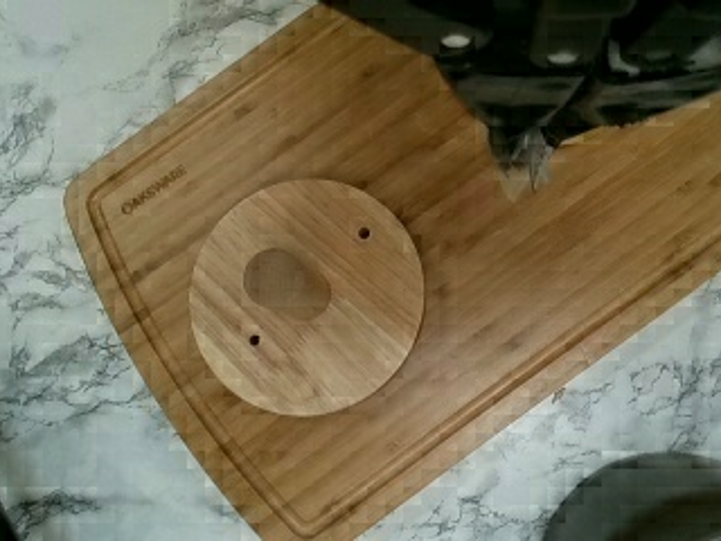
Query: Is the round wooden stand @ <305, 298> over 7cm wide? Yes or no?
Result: yes
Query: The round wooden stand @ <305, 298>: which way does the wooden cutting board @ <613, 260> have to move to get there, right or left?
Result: left
